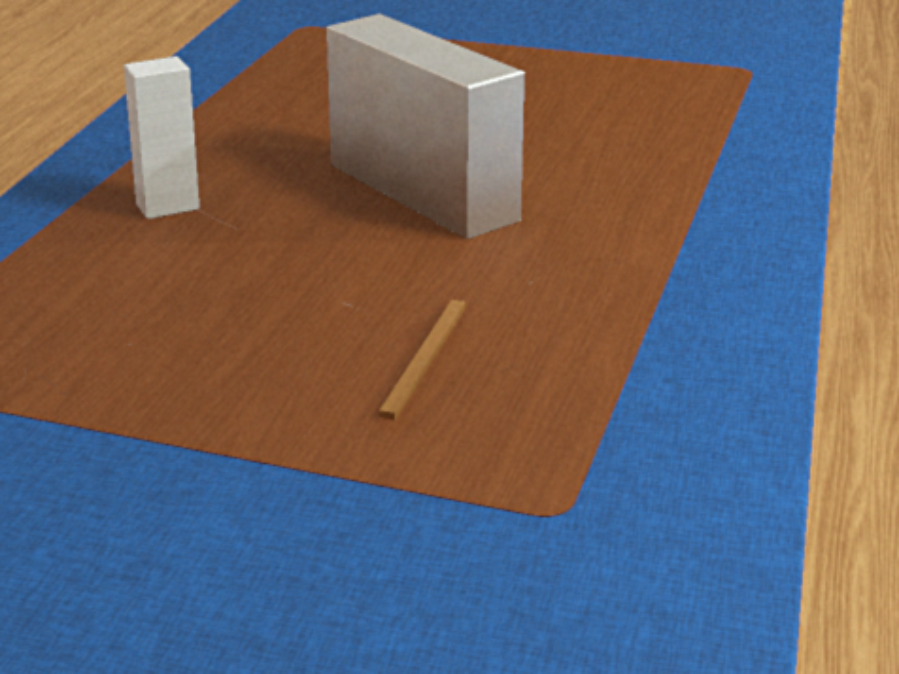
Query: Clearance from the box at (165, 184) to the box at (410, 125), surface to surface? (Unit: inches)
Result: Approx. 4.1 inches.
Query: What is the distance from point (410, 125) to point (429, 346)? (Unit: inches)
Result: Approx. 7.7 inches.
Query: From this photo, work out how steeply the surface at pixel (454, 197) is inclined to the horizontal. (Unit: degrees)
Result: Approx. 90 degrees.
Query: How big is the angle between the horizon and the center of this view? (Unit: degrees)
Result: Approx. 29 degrees.
